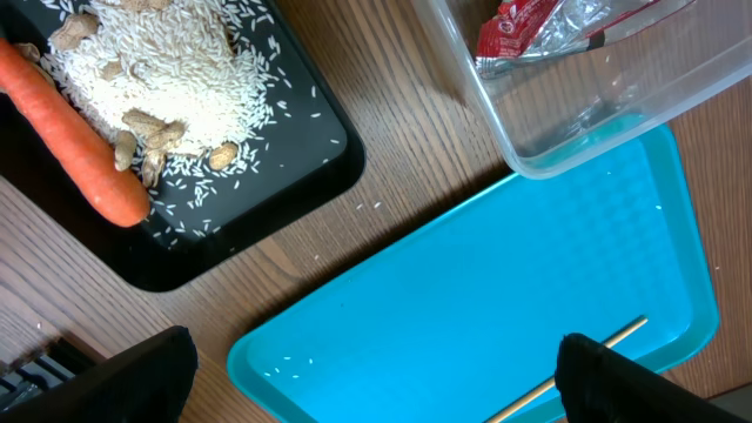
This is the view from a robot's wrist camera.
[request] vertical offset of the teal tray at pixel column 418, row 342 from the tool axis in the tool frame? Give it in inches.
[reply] down by 7.9 inches
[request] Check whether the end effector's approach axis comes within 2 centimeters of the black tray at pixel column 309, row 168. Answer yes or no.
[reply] no
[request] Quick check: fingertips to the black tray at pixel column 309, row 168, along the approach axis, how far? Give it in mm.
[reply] 191 millimeters
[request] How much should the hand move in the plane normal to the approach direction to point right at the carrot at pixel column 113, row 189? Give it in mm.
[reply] left by 167 millimeters; down by 20 millimeters
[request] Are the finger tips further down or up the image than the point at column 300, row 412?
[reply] up
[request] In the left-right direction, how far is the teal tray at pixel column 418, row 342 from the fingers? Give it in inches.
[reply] right by 1.6 inches
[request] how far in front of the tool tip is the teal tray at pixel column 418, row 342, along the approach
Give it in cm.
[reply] 20.2 centimeters
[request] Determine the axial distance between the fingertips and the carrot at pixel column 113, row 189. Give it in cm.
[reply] 15.0 centimeters
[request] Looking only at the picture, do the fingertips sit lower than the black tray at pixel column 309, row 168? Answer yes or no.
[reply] yes
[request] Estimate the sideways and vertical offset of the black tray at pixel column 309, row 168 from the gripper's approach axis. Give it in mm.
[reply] left by 48 millimeters; down by 21 millimeters
